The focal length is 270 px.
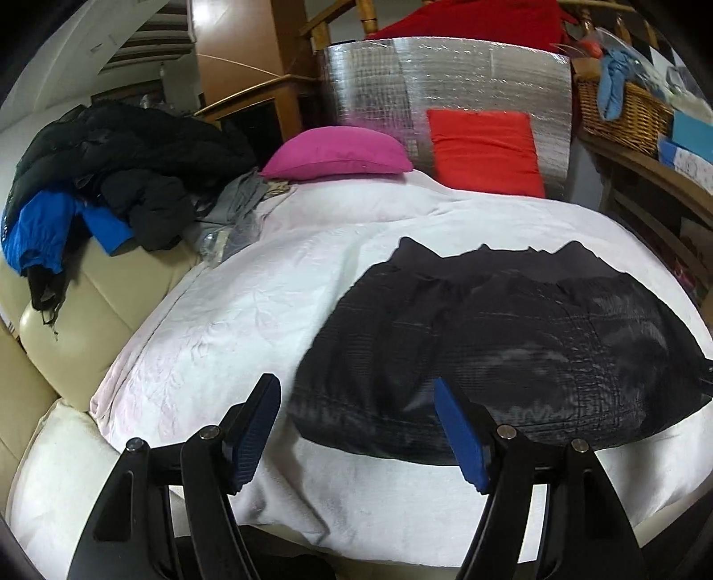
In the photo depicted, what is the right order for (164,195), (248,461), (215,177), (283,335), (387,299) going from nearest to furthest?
1. (248,461)
2. (387,299)
3. (283,335)
4. (164,195)
5. (215,177)

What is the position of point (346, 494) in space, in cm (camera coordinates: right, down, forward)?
(-0.9, 17.3, 20.9)

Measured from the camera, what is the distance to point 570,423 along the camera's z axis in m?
0.157

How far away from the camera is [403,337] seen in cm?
25.5

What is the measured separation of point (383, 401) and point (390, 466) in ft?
0.255

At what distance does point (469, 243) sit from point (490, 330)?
315 millimetres

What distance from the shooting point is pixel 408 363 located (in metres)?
0.232

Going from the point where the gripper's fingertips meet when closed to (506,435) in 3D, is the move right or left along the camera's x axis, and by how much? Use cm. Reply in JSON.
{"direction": "right", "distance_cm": 4.7}

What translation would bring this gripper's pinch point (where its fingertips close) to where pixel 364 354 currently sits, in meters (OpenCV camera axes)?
(0.008, 0.009, 0.113)

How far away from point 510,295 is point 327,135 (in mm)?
646

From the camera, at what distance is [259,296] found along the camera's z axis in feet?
1.516

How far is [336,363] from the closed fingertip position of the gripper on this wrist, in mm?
112

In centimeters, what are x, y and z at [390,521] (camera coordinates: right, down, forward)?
(3.0, 18.9, 18.5)

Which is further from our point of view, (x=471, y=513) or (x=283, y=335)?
(x=283, y=335)

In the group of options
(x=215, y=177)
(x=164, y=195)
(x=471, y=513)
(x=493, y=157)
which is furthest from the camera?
(x=493, y=157)

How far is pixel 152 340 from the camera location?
0.418 meters

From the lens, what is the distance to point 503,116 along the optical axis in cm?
73.7

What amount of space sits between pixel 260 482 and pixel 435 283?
0.967ft

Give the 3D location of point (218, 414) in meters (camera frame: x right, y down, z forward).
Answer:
(-0.170, 0.134, 0.289)

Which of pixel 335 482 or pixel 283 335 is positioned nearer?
pixel 335 482

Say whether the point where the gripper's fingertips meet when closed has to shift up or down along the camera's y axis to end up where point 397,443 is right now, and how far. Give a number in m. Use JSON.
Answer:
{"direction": "down", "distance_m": 0.072}

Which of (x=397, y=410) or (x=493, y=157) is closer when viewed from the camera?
(x=397, y=410)

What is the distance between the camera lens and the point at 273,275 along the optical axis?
50.4cm

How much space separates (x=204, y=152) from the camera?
0.546 m

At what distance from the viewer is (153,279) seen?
516 mm

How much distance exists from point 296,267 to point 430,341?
33.6cm

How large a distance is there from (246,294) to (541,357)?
46.3 cm
